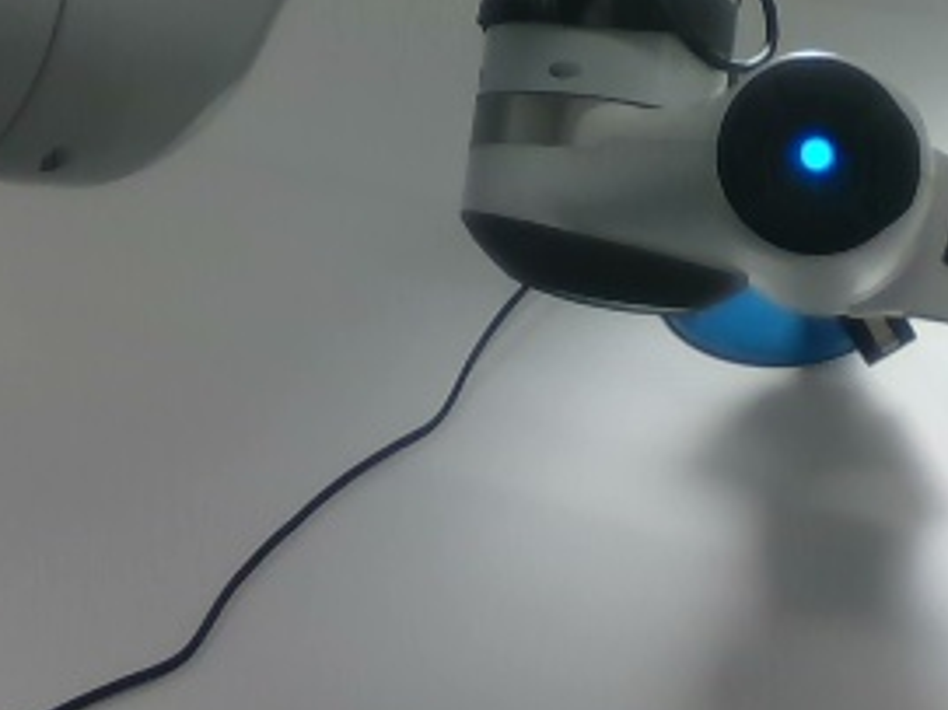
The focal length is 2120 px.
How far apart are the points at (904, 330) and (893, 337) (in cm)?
0.6
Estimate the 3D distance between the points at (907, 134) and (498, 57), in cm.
15.7
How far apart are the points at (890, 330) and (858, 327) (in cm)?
1.5
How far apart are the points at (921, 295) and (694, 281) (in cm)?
12.6
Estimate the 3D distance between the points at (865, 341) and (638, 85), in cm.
26.3
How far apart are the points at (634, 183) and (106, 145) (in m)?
0.201
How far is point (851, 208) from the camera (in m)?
0.726
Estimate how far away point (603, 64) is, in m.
0.773
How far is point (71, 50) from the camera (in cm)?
60.7
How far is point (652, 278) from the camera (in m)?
0.774
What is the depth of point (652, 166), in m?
0.748
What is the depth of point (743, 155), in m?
0.727
